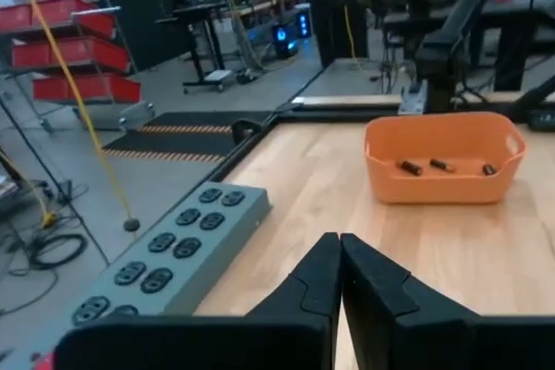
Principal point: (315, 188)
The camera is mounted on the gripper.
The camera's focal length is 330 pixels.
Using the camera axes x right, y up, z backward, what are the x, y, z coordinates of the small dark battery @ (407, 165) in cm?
(14.6, 3.6, -52.5)
